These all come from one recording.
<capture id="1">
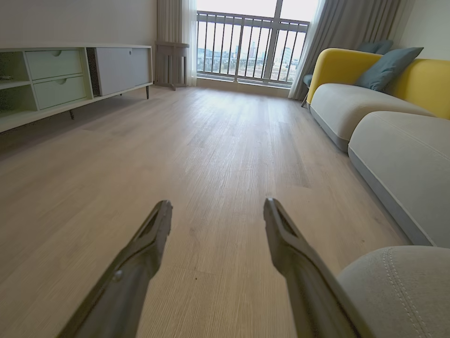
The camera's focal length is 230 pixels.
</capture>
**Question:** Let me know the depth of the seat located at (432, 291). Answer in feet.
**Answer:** 0.9

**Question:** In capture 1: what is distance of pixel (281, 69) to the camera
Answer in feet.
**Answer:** 11.7

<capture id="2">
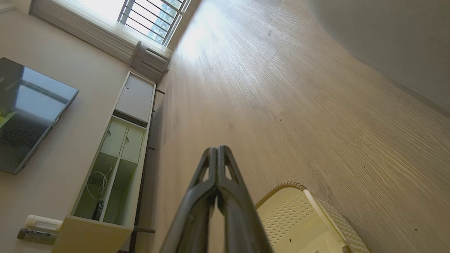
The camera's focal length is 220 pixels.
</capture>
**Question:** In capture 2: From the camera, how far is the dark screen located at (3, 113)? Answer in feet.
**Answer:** 5.1

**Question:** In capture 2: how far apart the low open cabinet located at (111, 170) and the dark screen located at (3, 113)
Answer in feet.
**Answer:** 3.2

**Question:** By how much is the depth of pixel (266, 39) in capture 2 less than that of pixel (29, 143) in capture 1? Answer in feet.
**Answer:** 0.6

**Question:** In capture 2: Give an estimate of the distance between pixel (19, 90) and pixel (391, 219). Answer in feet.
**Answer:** 8.5

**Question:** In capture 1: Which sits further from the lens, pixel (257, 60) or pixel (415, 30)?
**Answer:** pixel (257, 60)

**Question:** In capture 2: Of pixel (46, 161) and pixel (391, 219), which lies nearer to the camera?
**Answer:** pixel (391, 219)

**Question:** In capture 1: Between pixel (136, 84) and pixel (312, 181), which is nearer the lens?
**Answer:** pixel (312, 181)

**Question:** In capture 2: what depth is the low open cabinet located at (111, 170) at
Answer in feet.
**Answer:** 5.2

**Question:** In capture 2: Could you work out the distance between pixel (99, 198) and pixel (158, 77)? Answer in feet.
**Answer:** 7.8

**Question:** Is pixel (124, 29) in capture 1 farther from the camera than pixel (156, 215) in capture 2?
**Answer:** yes

